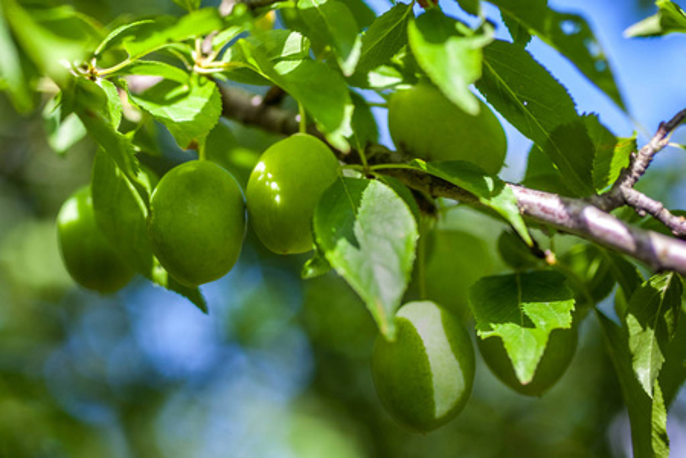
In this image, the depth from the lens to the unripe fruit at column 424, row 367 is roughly 28.3 centimeters.
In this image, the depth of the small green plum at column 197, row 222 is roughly 27.6 centimeters.
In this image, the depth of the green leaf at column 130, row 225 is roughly 30.7 centimeters.
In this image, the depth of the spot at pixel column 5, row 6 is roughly 21.4 centimeters.
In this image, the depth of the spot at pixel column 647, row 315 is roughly 28.0 centimeters.
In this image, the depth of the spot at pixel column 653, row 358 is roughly 27.7 centimeters.
